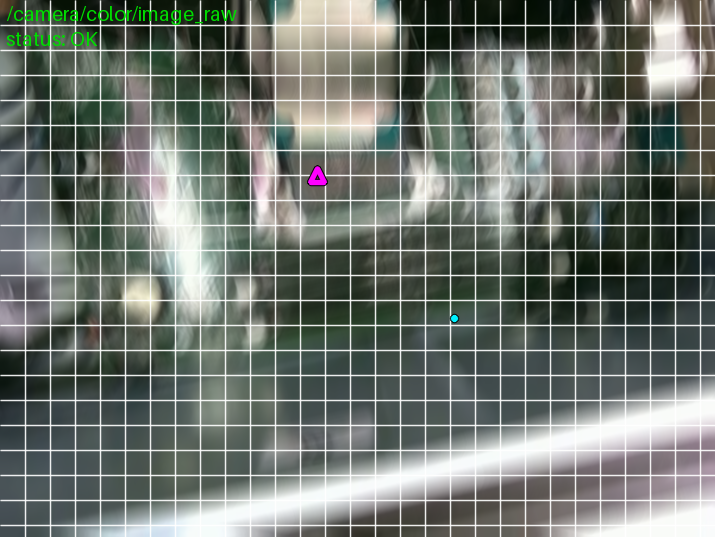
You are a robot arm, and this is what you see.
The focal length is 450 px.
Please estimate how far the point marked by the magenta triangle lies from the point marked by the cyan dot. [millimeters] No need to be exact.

98

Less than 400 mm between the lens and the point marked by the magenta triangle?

Yes

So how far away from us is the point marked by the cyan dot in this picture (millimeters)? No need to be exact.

223

